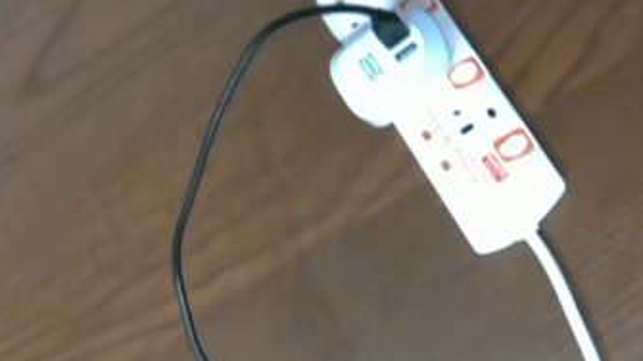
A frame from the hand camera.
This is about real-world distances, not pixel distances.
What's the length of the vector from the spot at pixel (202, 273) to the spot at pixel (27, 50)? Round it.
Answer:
approx 25 centimeters
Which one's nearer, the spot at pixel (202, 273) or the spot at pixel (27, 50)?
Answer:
Going with the spot at pixel (202, 273).
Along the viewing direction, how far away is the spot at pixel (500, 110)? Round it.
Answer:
Estimated at 38 centimeters.
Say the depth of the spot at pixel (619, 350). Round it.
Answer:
Looks like 35 centimeters.
